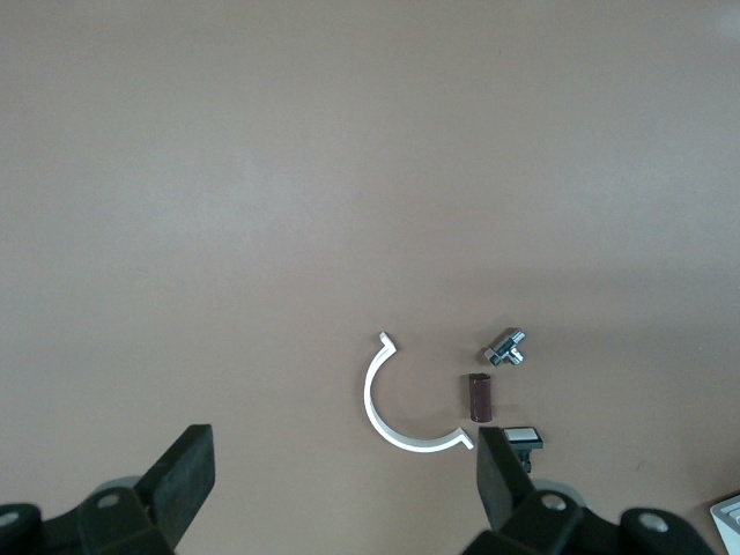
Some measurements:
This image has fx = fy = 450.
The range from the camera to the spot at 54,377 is 64.4 cm.
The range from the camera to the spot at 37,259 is 62.6 cm.
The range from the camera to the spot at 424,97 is 58.9 cm.
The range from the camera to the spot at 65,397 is 64.7 cm.
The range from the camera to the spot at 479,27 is 57.8 cm.
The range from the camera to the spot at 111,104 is 60.2 cm.
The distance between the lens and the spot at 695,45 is 57.2 cm.
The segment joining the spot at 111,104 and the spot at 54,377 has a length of 39.6 cm.
